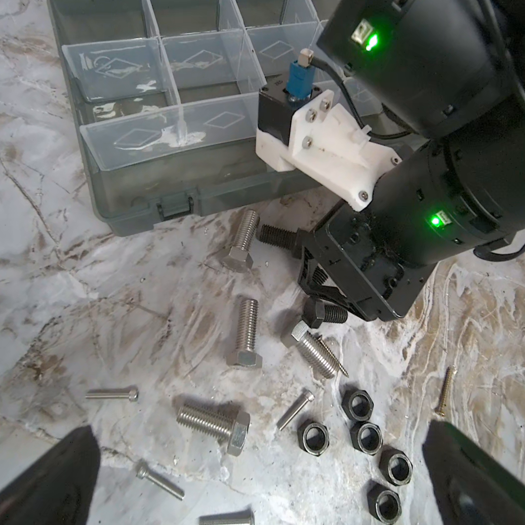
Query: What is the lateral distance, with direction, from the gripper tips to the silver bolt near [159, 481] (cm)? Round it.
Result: left 7
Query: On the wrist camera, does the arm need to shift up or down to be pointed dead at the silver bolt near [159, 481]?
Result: down
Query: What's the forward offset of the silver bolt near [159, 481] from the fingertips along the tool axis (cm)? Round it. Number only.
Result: 8
